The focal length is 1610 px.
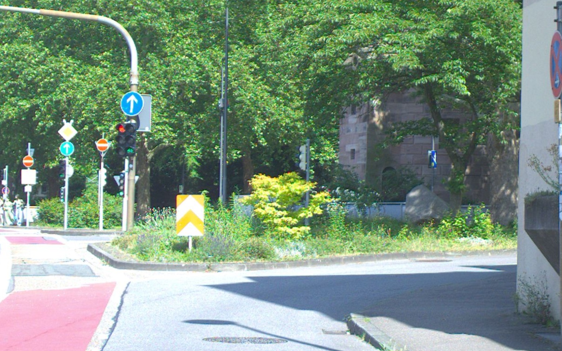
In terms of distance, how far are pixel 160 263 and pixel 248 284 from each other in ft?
14.3

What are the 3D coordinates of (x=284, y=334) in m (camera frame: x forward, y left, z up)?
(17.23, -0.04, -1.70)

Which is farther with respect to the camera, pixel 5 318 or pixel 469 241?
pixel 469 241

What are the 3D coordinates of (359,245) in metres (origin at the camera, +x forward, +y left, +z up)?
(32.78, -1.60, -1.41)

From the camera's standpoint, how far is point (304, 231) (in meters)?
34.8

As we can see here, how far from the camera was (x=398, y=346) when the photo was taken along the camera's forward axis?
1497 cm

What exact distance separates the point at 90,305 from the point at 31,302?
120 centimetres

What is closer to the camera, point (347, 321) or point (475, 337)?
point (475, 337)

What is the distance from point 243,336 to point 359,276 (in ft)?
35.8

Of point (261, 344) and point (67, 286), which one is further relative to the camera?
point (67, 286)

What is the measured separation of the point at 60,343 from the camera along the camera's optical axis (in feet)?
51.1

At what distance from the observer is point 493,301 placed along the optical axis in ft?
67.7

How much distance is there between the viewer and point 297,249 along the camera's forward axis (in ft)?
103

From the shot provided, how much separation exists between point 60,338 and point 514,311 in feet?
17.4

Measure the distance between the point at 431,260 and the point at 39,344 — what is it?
58.6 feet

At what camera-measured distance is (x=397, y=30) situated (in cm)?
3394

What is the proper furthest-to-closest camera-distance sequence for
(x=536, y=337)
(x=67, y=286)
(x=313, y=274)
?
1. (x=313, y=274)
2. (x=67, y=286)
3. (x=536, y=337)

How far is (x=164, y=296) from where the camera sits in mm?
22535

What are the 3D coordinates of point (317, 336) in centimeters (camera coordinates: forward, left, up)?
(1712, -39, -171)

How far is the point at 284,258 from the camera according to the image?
30247 millimetres

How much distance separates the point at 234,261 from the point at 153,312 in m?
9.54

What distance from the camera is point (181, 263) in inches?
1153

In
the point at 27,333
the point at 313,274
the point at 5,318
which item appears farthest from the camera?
the point at 313,274
